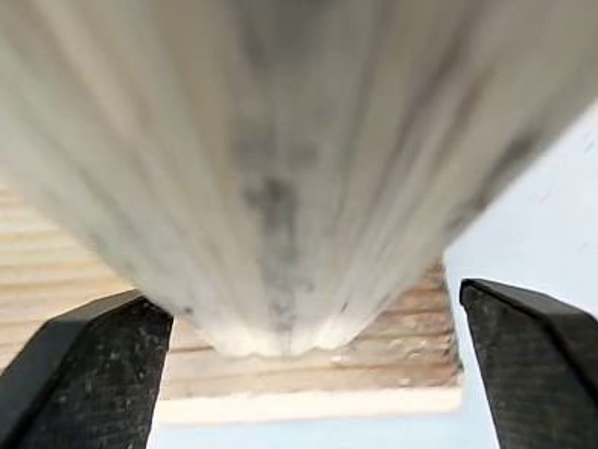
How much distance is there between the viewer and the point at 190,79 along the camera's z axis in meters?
0.04

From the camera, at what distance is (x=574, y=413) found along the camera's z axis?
5.9 cm

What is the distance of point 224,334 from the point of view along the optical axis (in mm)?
98

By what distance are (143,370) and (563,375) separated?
0.07 metres

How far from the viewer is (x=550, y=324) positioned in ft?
0.22

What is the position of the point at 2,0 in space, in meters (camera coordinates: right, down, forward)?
(-0.024, -0.018, 0.040)

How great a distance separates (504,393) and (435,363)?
28 mm

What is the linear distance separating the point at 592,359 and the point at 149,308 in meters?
0.07

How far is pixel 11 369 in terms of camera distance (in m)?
0.06

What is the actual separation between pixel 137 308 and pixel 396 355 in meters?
0.06

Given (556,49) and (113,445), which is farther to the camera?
(113,445)

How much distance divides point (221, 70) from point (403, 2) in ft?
0.06

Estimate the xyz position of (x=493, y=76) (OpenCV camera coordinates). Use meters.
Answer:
(0.020, -0.015, 0.048)

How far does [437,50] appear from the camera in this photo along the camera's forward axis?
0.04 m

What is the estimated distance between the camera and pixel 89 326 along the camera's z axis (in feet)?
0.22

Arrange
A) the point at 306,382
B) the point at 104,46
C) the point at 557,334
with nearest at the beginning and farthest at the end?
the point at 104,46, the point at 557,334, the point at 306,382

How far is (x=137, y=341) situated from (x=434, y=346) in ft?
0.22

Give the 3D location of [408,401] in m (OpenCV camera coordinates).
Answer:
(0.027, 0.043, 0.109)

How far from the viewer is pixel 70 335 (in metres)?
0.07

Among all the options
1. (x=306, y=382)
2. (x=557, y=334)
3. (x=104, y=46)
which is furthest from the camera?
(x=306, y=382)

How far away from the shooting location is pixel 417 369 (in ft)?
0.35

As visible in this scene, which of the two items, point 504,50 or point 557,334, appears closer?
point 504,50

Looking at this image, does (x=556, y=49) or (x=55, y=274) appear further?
(x=55, y=274)
